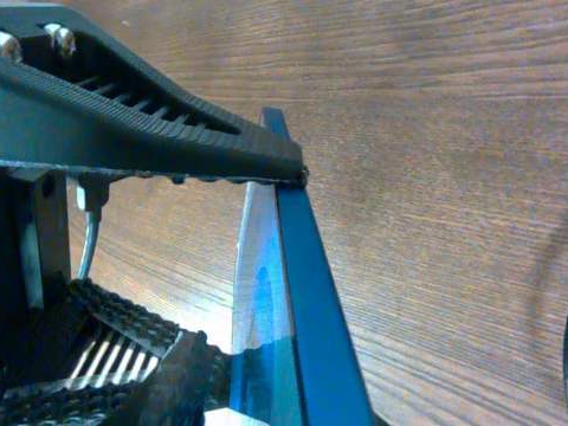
What depth does the camera see the surface at (388,225) at in centimeters? Just the number. -> 21.6
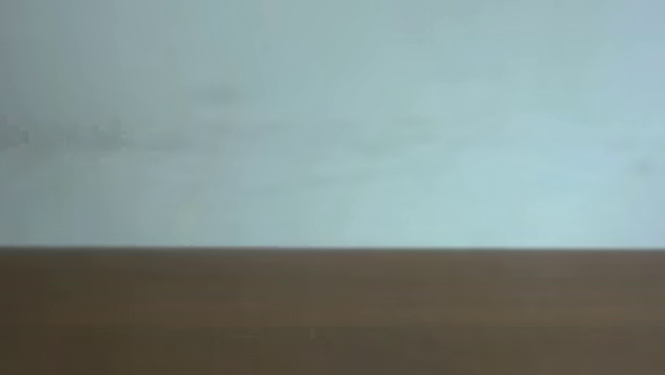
What depth does the camera see the surface at (395,250) at in centimeters? Just the number. -> 65.1
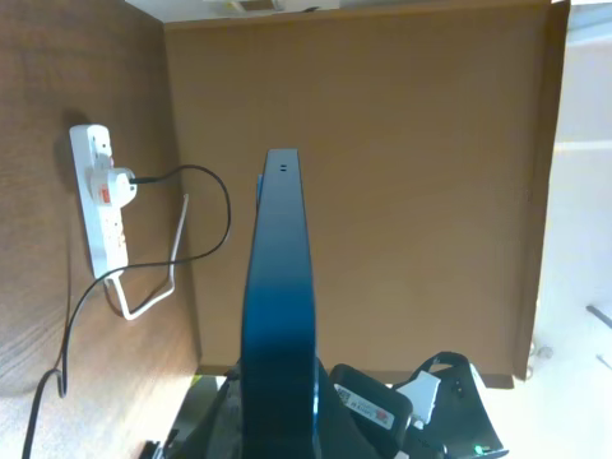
What depth does the camera see the surface at (65,341) at in centimeters? Just the number. -> 48.5
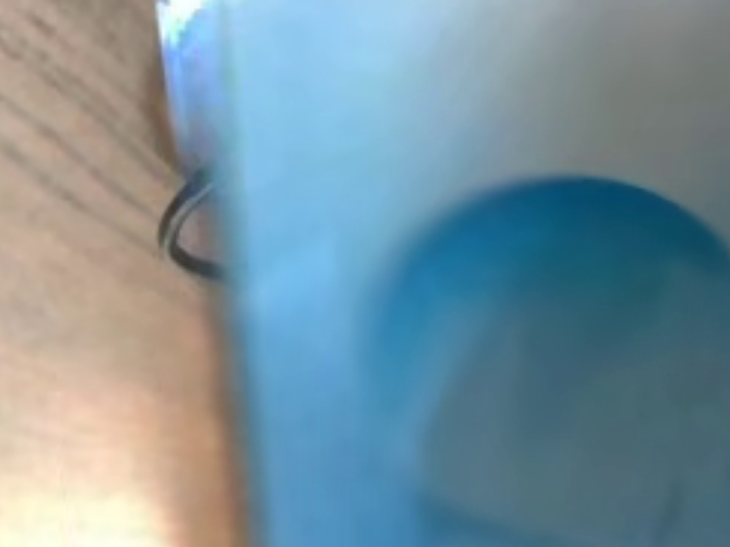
What depth does the camera see the surface at (124,103) at in centimeters? Just the number. -> 21.2
